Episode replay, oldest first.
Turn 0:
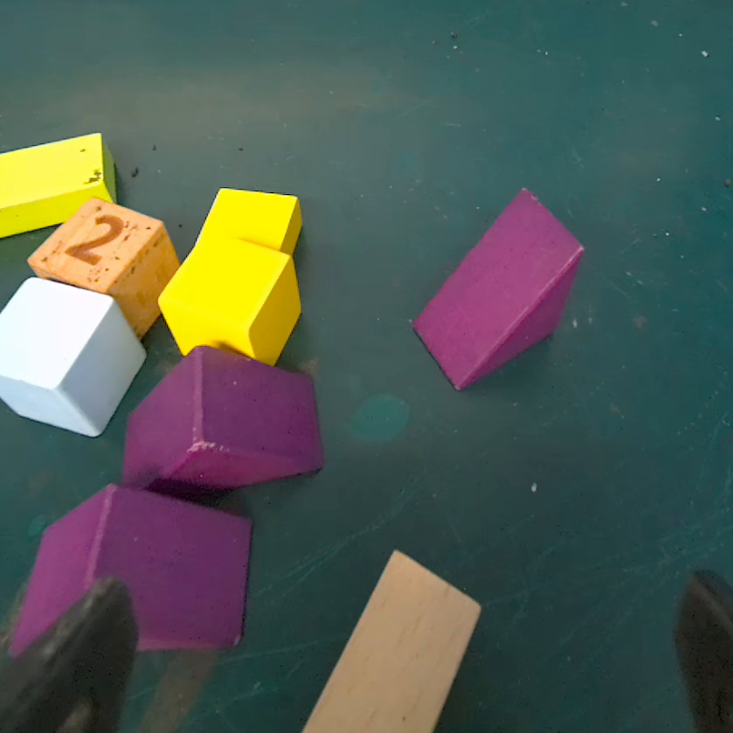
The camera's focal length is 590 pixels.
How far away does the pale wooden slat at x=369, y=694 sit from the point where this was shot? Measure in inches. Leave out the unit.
5.2
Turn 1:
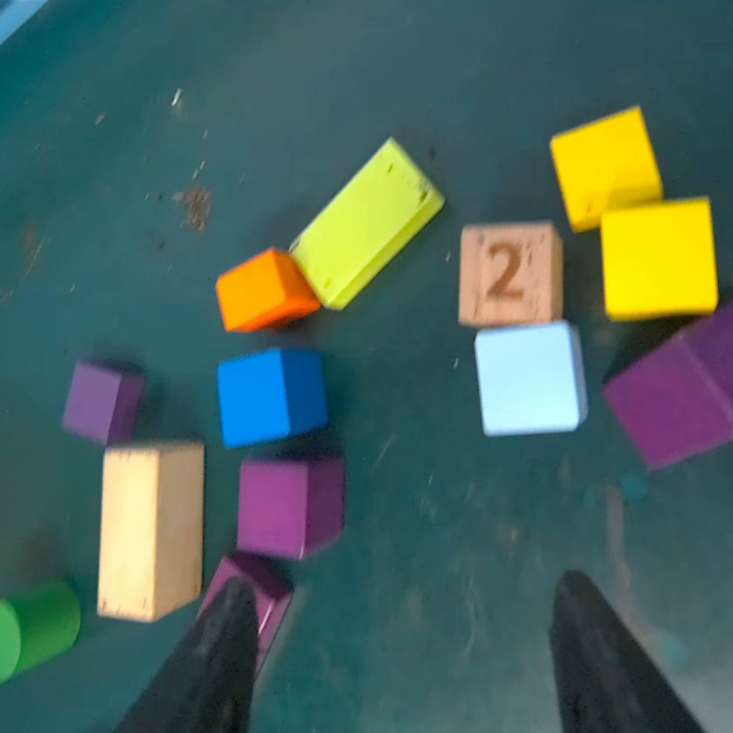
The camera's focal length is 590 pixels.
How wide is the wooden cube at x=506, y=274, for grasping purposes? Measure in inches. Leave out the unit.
1.3
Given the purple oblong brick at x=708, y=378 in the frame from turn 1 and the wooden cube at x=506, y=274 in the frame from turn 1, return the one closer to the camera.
purple oblong brick
